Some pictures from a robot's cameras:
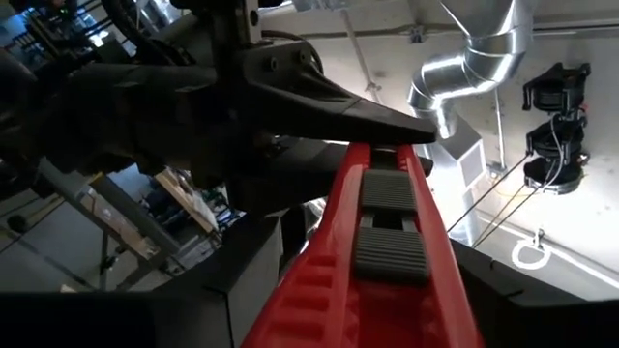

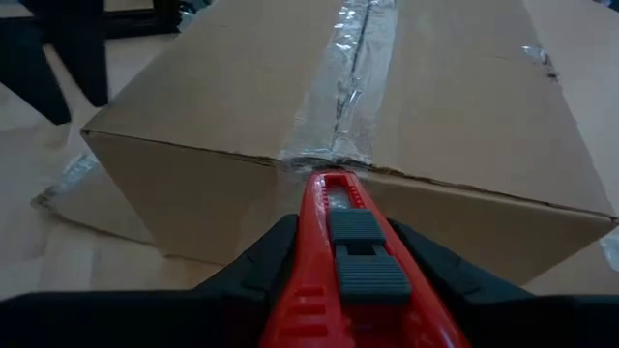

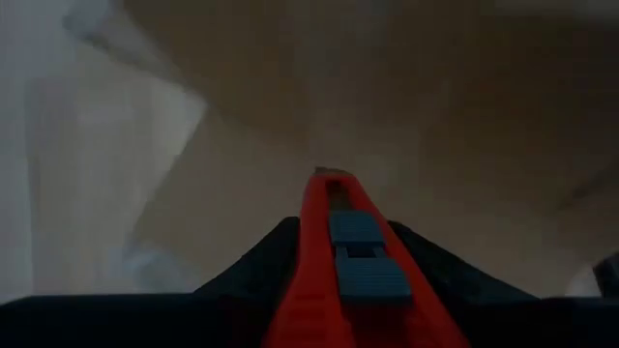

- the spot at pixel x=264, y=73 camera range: 29.5 cm
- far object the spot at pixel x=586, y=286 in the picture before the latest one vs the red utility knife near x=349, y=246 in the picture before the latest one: The spot at pixel x=586, y=286 in the picture before the latest one
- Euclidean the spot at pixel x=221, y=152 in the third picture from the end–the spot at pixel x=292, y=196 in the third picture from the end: 4.4 cm
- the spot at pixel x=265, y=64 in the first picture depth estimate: 14.6 cm
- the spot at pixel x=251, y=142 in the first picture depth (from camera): 15.8 cm
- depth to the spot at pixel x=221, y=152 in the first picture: 15.8 cm
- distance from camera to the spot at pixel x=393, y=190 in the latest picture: 28.2 cm
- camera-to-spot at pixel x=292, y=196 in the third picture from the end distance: 14.6 cm
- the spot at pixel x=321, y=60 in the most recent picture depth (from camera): 30.5 cm
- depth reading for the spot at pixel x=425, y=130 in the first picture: 12.6 cm
